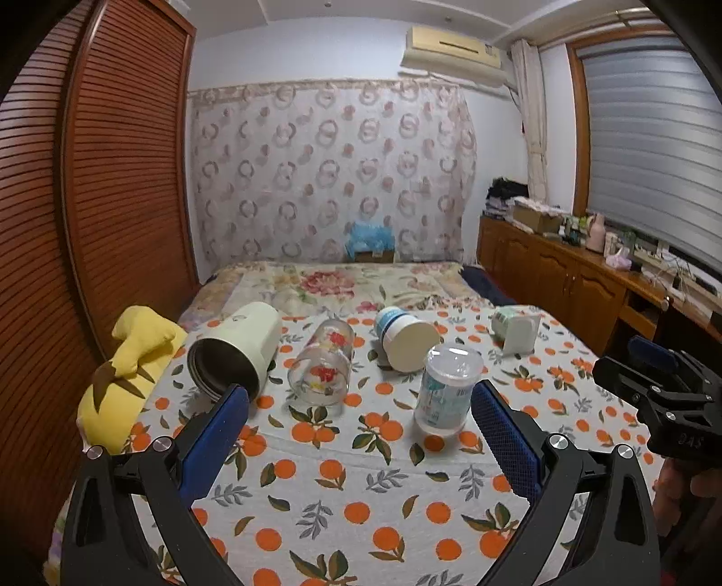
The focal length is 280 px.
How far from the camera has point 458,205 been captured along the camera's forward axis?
209.6cm

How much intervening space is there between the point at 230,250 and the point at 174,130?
1313mm

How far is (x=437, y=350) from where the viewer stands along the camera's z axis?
0.252 m

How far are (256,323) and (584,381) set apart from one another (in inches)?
18.28

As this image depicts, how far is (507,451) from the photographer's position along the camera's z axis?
0.247 feet

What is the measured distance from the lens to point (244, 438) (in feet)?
0.795

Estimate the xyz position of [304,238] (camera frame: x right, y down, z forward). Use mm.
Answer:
(-446, -539, 2146)

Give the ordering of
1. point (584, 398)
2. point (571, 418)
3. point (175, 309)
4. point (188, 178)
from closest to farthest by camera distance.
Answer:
1. point (571, 418)
2. point (584, 398)
3. point (175, 309)
4. point (188, 178)

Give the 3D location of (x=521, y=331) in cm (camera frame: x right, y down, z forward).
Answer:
(23.9, 3.8, 36.2)

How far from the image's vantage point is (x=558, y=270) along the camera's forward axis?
52.12 inches

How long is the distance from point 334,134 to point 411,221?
3.072 ft

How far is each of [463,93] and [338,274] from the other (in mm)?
1910

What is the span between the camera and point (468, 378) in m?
0.221

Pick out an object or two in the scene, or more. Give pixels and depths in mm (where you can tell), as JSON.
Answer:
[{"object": "clear plastic cup", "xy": [445, 390]}, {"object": "yellow plush toy", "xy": [127, 365], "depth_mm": 391}, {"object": "blue band", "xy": [390, 322]}, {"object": "clear flowered glass", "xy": [323, 363]}, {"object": "cream cup", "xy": [237, 350], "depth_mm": 250}, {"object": "orange-print cloth", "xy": [343, 487], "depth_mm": 203}]

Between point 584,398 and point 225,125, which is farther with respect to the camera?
point 225,125

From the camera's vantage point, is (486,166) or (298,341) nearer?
(298,341)

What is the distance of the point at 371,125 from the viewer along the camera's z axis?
1802mm

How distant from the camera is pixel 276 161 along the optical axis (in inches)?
72.66
